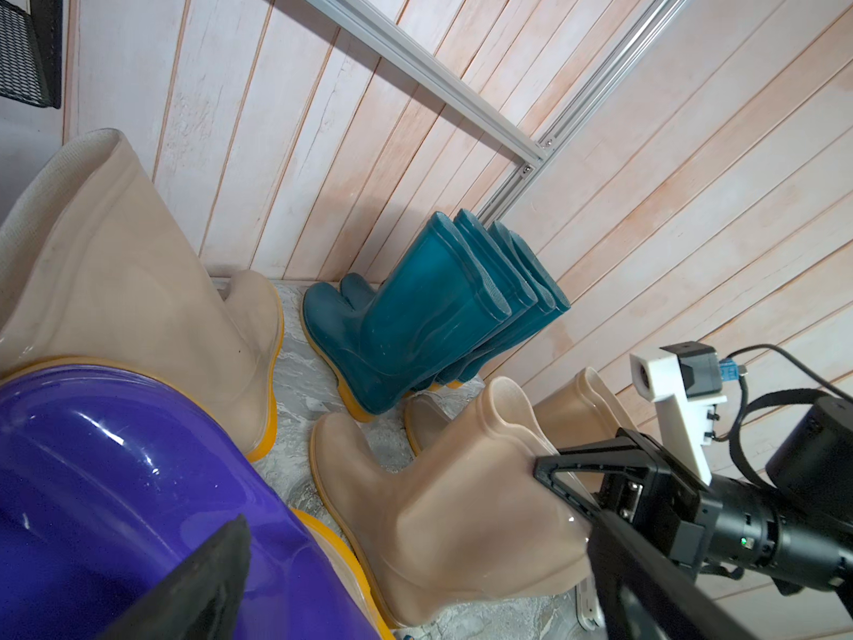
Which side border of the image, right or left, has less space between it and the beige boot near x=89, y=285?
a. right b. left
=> b
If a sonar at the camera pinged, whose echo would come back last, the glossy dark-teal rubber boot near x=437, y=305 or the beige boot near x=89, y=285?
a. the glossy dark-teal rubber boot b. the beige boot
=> a
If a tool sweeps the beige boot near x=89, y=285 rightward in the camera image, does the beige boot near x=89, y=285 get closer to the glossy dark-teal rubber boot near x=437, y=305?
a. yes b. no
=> a
